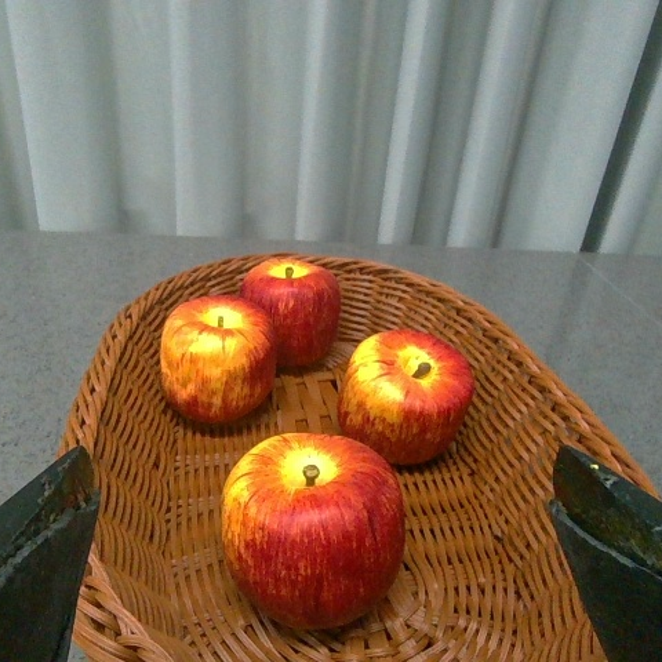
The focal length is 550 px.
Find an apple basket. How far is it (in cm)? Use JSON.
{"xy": [483, 589], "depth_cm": 23.6}
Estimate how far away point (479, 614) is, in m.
0.225
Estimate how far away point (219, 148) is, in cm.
61.3
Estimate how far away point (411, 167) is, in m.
0.618
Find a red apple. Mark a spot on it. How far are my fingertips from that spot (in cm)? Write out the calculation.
Where the fingertips would meet: pixel (312, 455), depth ~ 10.2 cm
Red apple: pixel (297, 293), depth ~ 34.3 cm
Forward = object depth - fingertip depth = 34.3 - 10.2 = 24.1 cm
Right of the fingertips ~ 1.1 cm
Down from the fingertips ~ -5.0 cm
Total distance = sqrt(forward**2 + right**2 + down**2) = sqrt(24.1**2 + 1.1**2 + (-5.0)**2) = 24.6 cm
